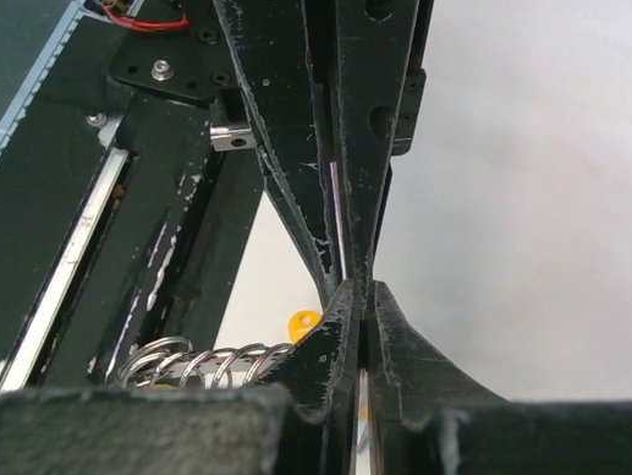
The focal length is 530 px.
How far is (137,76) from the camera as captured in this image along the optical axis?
0.367 meters

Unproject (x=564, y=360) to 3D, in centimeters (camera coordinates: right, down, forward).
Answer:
(15.9, 7.9, 32.2)

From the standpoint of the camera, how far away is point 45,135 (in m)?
0.349

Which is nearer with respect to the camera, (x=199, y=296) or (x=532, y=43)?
(x=199, y=296)

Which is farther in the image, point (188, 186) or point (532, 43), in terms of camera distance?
point (532, 43)

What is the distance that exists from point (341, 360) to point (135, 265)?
259 millimetres

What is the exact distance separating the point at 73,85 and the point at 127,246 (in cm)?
12.2

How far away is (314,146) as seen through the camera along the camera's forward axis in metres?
0.153

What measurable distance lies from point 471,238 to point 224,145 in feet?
0.657

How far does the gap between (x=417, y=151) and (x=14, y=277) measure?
26.2 cm

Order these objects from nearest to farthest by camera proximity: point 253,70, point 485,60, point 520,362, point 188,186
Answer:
1. point 253,70
2. point 520,362
3. point 188,186
4. point 485,60

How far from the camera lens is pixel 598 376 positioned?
12.56 inches

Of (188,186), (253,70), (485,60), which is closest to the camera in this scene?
(253,70)

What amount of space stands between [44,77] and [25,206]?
0.094m

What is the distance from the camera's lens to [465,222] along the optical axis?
13.89 inches

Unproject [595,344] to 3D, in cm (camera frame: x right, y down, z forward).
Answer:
(18.4, 7.0, 32.7)

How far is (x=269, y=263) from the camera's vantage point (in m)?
0.331

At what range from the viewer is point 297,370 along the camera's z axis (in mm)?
86

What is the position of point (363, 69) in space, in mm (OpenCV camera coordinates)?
(13, -46, 142)

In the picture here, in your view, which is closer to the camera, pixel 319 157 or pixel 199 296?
pixel 319 157

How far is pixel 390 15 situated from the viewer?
0.435ft

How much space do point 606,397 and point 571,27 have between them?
30.6 centimetres

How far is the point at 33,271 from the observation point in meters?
0.316
